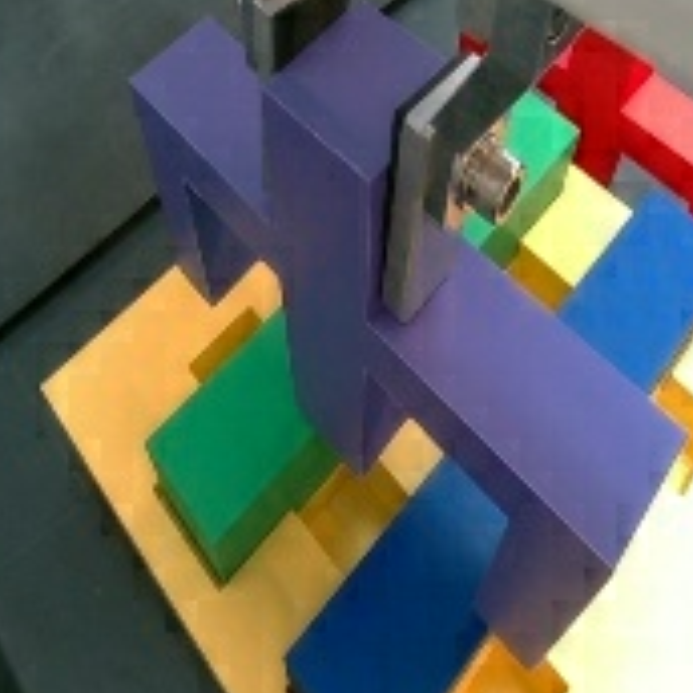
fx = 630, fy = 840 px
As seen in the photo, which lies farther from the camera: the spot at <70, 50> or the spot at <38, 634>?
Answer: the spot at <70, 50>
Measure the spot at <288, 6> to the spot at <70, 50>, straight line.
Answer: about 245 millimeters
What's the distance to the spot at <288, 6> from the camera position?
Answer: about 127 millimeters
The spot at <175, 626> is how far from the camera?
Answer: about 260 millimeters
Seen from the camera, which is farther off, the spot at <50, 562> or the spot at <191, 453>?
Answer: the spot at <50, 562>
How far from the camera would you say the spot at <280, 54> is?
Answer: about 130 millimeters
